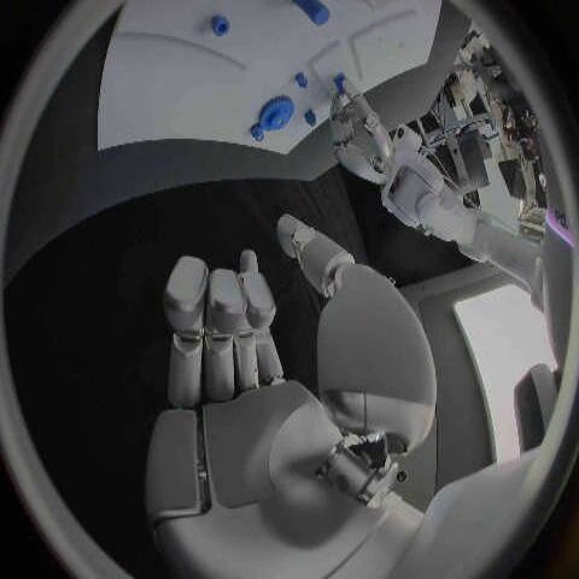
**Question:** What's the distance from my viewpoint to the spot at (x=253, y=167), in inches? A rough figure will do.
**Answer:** 15

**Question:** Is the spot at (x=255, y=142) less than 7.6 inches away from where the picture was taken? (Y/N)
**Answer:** N

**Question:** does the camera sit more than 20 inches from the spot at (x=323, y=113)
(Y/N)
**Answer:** N

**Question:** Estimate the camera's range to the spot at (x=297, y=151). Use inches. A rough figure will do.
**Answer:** 16

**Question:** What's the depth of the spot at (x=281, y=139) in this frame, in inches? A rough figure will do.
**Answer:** 12

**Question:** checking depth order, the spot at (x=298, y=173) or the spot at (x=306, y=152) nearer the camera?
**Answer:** spot at (x=306, y=152)

